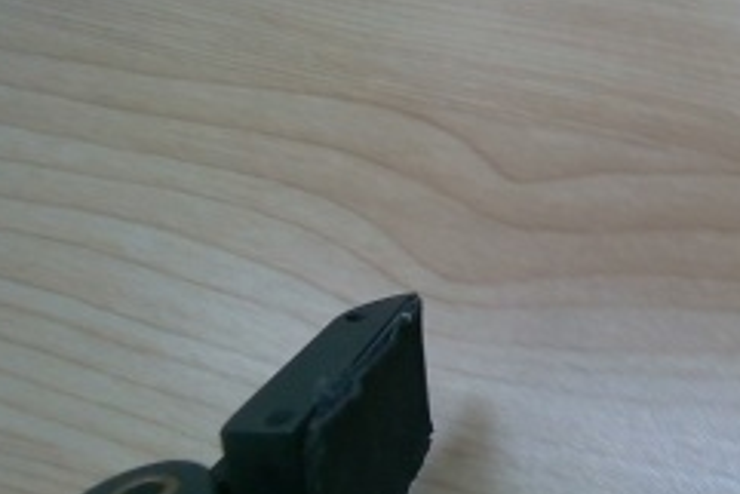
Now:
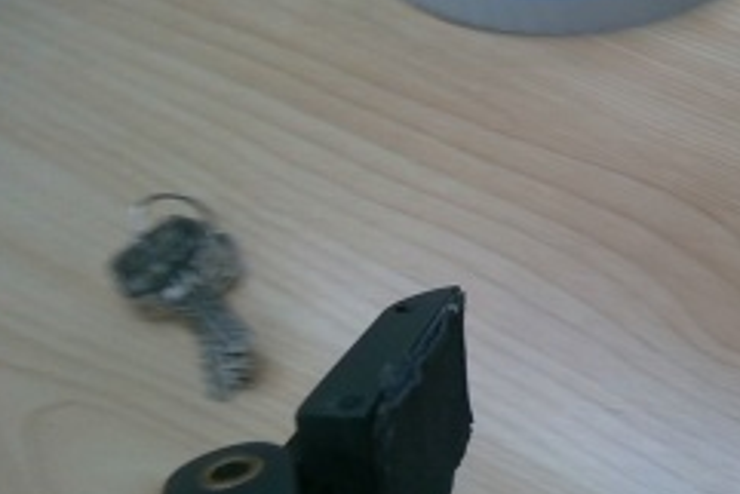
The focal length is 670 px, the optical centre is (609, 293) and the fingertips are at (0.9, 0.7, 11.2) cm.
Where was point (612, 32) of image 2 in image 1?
out of view
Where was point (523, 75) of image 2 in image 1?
[187, 1]
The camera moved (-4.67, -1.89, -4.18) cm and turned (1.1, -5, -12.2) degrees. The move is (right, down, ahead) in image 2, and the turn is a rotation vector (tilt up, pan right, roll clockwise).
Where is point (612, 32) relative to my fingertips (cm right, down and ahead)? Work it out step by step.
Match in image 1: out of view, so can't triangulate
Estimated depth ~ 23.3 cm
Right of the camera = (x - centre x) * depth / focal length = (612 - 609) * 23.3 / 670 = 0.1 cm
Down from the camera = (y - centre y) * depth / focal length = (32 - 293) * 23.3 / 670 = -9.1 cm
From the fingertips = (right, down, depth) - fingertips = (0.1, -9.1, 23.3) - (0.9, 0.7, 11.2) = (-0.8, -9.8, 12.1) cm
If I closed now, would that point be between the fingertips? no
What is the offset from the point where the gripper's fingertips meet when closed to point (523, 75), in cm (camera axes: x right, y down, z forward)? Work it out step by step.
Match in image 1: (187, 1)
Lens distortion: small
Corrected for the turn = (187, 1) rotated by (-1.1, 5, 12.2) degrees = (332, -43)
Disparity in x = 332 - 523 = -191 px
Pixels from centre = 332 - 609 = -277 px
Depth = (focal length * move right - pixels from centre * move ahead) / disparity = (670 * (-4.67) - (-277) * (-4.18)) / (-191) = (-3128.9 - 1157.86) / (-191) = -4286.76 / (-191) = 22.4 cm
Right of the camera = (x - centre x) * depth / focal length = (523 - 609) * 22.4 / 670 = -2.9 cm
Down from the camera = (y - centre y) * depth / focal length = (75 - 293) * 22.4 / 670 = -7.3 cm
From the fingertips = (right, down, depth) - fingertips = (-2.9, -7.3, 22.4) - (0.9, 0.7, 11.2) = (-3.8, -8.0, 11.2) cm
If I closed now, would that point be between the fingertips? no
